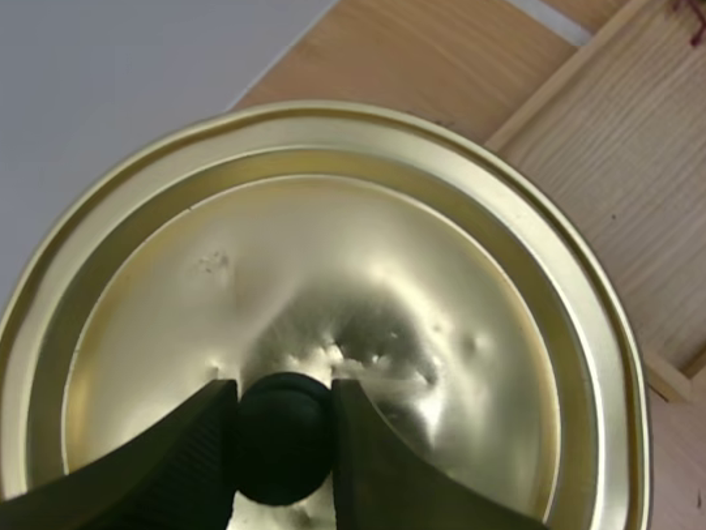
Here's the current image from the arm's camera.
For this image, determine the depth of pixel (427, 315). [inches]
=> 5.9in
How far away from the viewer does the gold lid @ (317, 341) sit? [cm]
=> 15.0cm
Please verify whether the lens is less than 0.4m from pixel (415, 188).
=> yes
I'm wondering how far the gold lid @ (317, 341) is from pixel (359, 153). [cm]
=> 5.6cm
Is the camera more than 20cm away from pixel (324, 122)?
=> no
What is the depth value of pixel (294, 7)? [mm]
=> 340mm
